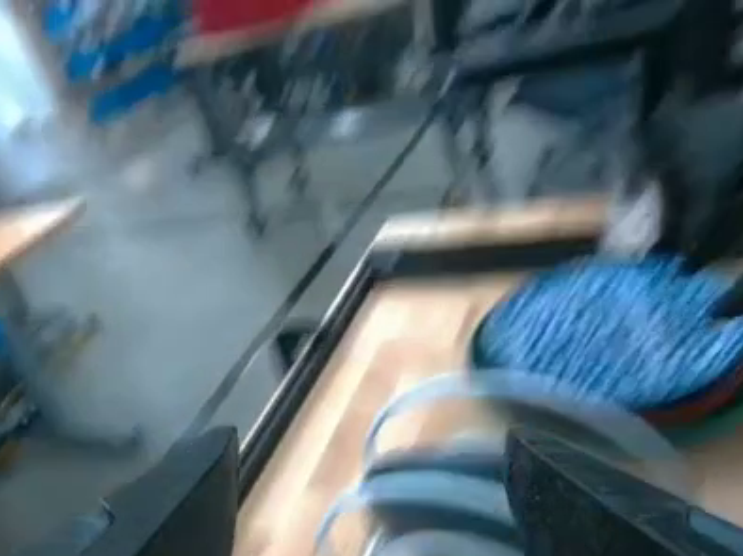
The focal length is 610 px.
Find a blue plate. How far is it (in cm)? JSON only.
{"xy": [604, 327], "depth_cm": 52.8}
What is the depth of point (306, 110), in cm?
374.9
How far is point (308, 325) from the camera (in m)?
0.717
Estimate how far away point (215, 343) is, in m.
2.558
